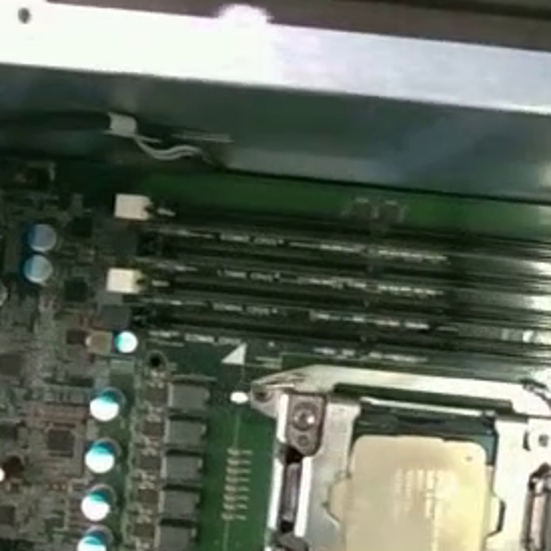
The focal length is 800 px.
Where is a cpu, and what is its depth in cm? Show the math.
Position in the image: (413, 497)
Edges: (333, 510), (489, 516)
Size in the image = sqrt((489 - 333)^2 + (516 - 510)^2) = 156 px
Actual size: about 4.5 cm
Distance = focal length * actual size / size in the image = 800 * 4.5 / 156 = 23.1 cm
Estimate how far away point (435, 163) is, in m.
0.20
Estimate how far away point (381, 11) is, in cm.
8.3
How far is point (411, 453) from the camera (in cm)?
22.8
